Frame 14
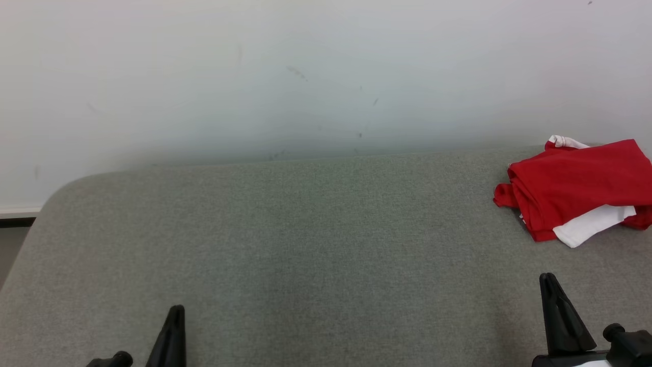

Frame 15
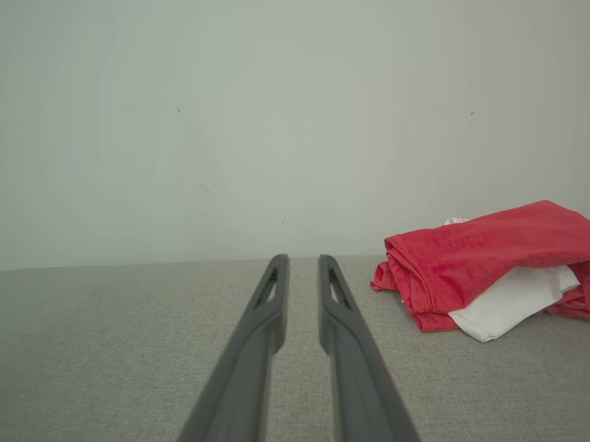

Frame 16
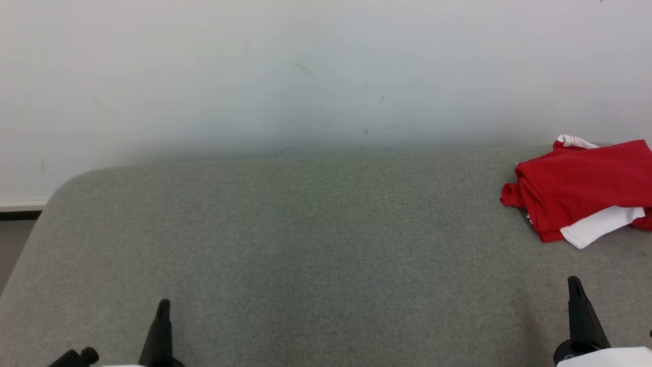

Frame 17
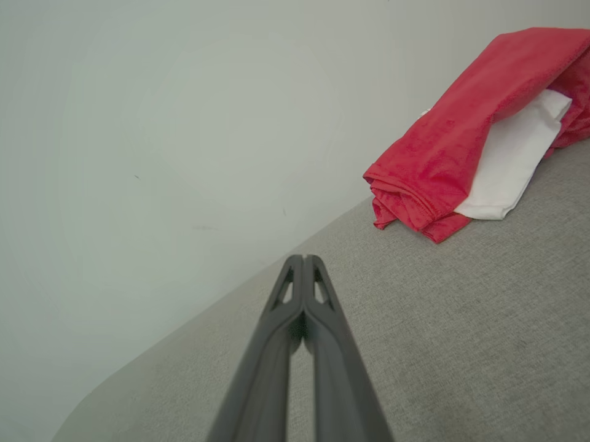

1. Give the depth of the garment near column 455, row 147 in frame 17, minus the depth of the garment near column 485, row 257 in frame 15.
-6.8 cm
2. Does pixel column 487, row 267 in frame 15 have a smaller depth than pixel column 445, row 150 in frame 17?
No
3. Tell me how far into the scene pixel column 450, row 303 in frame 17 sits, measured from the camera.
21.5 cm
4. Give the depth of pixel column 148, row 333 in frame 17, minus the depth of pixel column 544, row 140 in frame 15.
-9.1 cm
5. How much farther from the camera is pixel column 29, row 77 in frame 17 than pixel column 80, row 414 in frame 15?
9.7 cm
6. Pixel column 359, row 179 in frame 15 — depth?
62.2 cm
